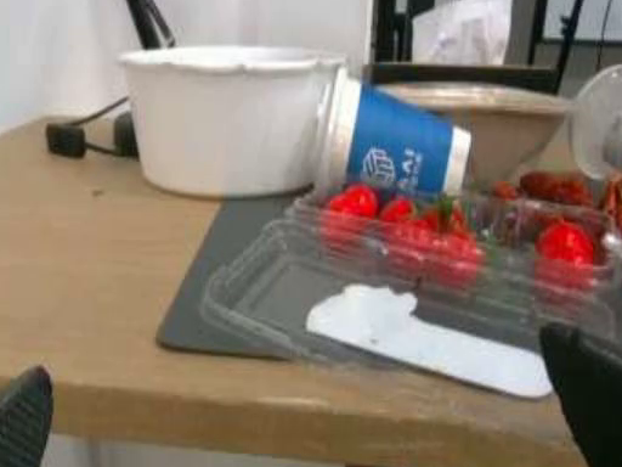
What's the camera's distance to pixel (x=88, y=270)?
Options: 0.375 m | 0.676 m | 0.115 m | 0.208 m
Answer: 0.375 m
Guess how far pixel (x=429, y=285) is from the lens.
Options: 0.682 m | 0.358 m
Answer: 0.358 m
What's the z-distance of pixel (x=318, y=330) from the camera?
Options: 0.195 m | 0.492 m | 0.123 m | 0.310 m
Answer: 0.310 m
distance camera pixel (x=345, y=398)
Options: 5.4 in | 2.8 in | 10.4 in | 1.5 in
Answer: 10.4 in
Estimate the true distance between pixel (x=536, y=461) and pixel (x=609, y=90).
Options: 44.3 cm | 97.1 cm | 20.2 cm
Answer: 44.3 cm
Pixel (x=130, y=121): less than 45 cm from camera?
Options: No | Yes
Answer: No
